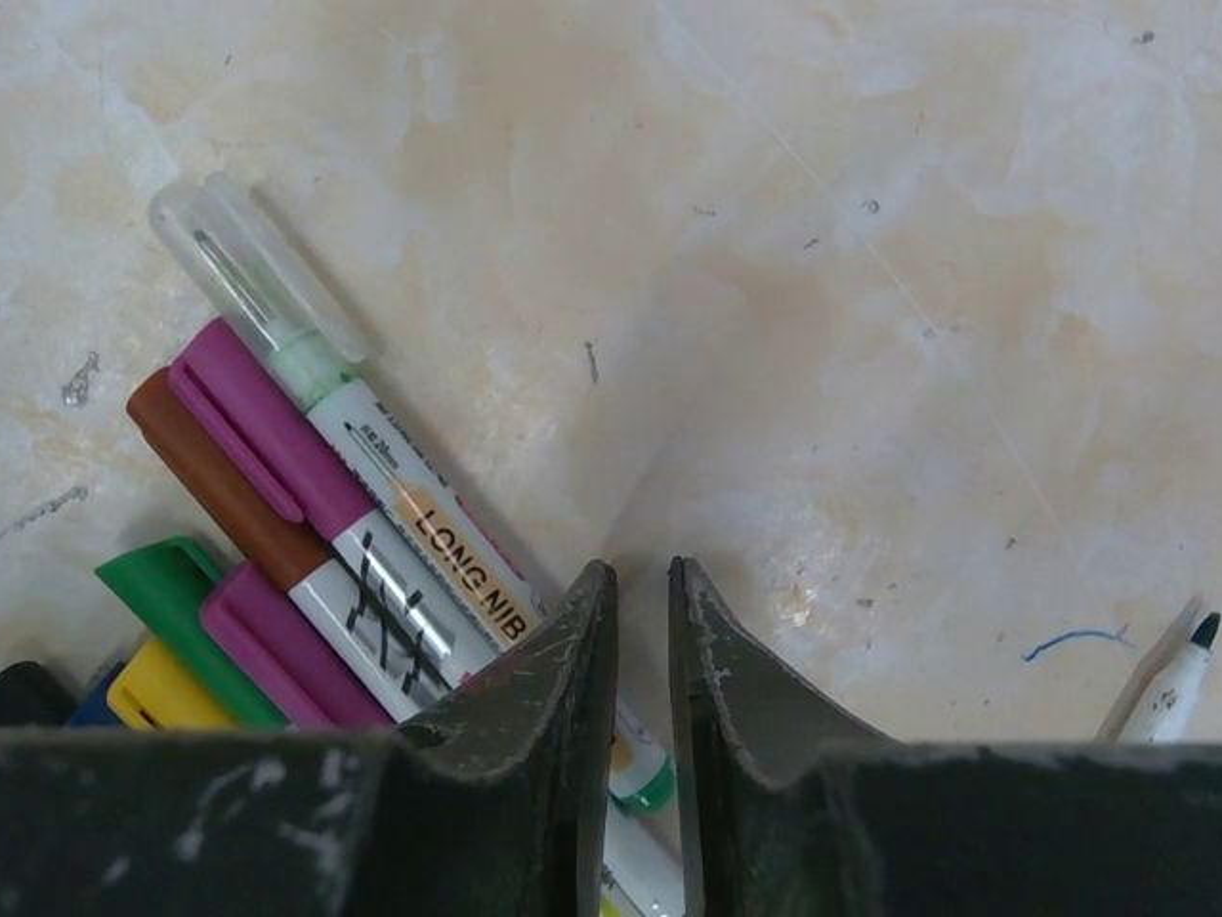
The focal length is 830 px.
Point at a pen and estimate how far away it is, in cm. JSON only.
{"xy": [365, 639], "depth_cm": 14.2}
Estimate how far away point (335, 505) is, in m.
0.139
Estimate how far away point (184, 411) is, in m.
0.136
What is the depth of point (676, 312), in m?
0.145
